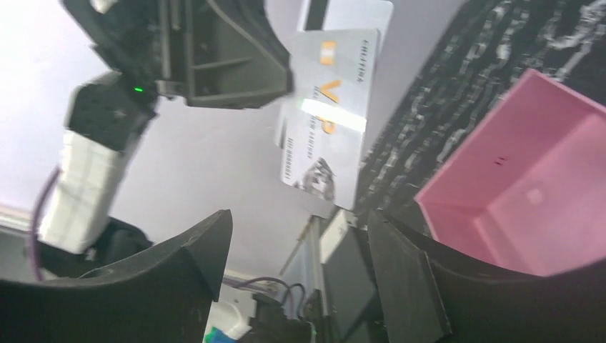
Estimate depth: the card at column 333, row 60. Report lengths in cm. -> ~14.9 cm
